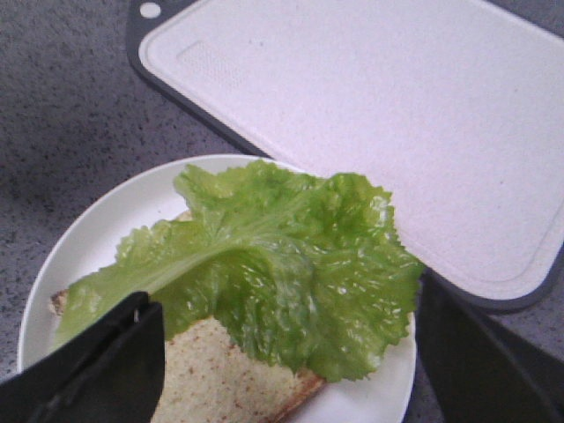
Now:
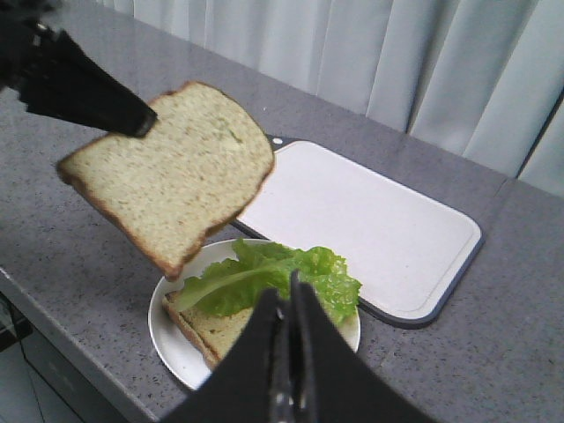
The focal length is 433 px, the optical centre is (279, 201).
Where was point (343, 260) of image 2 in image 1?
[387, 196]
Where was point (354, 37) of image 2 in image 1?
out of view
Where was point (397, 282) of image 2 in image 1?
[482, 219]
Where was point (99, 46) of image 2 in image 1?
out of view
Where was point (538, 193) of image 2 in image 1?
out of view
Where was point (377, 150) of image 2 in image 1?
out of view
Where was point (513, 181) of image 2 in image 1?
out of view
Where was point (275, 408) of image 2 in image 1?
on the gripper
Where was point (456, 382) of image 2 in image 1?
out of view
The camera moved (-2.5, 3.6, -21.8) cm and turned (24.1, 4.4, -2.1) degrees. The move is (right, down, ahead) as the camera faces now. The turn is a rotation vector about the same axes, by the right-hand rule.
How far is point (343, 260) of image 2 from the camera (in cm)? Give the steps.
In image 1: (387, 196)
Lens distortion: small
With the camera's turn undone = (387, 196) rotated by (-24.1, -4.4, 2.1) degrees = (357, 391)
Disparity in y = 391 − 260 = 131 px
Pixels from centre = 391 − 201 = 190 px
Depth = (focal length × move down − pixels from centre × move ahead) / disparity = (433 × 3.6 − 190 × (-21.8)) / 131 = (1558.8 − (-4142)) / 131 = 5700.8 / 131 = 43.5 cm
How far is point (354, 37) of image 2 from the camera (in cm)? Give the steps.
In image 1: out of view, so can't triangulate
Depth by eye ≈ 77.1 cm
